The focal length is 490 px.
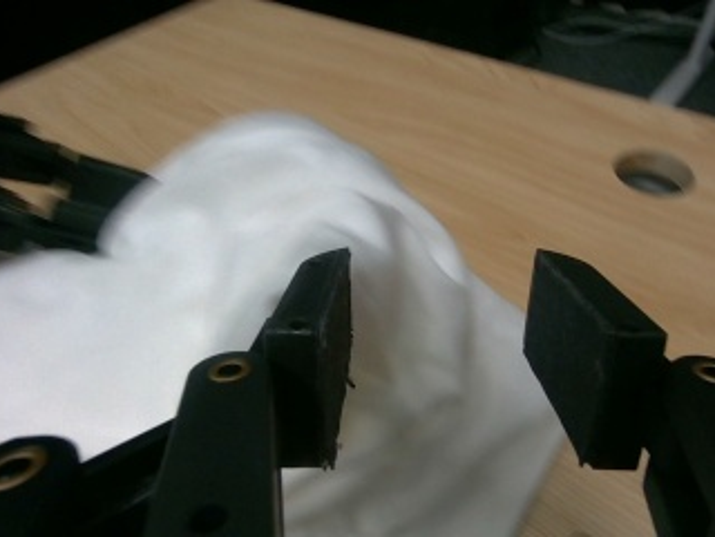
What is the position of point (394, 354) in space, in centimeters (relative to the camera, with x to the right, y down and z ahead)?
(1.1, 2.6, 14.5)

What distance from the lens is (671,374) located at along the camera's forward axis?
6.5 centimetres

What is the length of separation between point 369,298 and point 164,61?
1.571 feet

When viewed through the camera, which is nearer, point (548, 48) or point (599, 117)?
point (599, 117)

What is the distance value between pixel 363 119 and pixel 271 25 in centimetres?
24.4

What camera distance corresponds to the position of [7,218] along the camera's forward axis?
0.207m

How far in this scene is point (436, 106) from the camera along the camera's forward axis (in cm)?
39.5

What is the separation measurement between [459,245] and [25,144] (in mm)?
222

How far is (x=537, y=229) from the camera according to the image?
0.938 feet

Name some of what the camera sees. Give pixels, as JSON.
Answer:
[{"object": "cloth", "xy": [255, 224]}]

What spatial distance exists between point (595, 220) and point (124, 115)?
0.394 meters

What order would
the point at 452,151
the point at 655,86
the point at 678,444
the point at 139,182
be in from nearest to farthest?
the point at 678,444
the point at 139,182
the point at 452,151
the point at 655,86

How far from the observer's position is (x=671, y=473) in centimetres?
6.2

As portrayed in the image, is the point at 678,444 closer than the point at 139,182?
Yes

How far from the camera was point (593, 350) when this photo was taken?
73 mm

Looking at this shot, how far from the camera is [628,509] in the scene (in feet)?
0.584

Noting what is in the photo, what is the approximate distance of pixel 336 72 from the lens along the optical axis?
1.480 ft

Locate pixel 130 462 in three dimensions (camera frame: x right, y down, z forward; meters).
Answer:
(-0.030, 0.026, 0.066)
